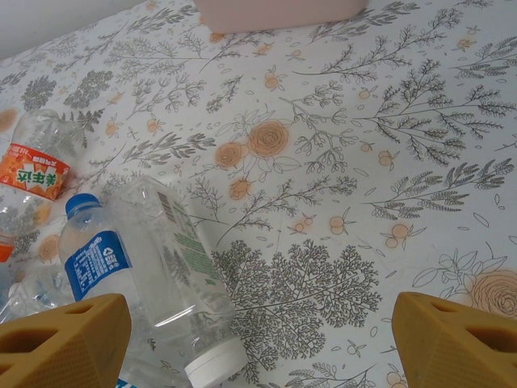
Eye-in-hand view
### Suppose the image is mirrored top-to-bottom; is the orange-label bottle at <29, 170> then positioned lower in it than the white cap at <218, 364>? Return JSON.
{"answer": "yes"}

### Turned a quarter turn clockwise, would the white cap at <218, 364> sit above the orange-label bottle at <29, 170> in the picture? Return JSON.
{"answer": "no"}

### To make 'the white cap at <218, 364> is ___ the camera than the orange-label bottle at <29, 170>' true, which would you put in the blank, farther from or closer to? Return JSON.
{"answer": "closer to"}

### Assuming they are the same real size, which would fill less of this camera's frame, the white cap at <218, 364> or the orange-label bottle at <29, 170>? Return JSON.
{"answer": "the orange-label bottle"}

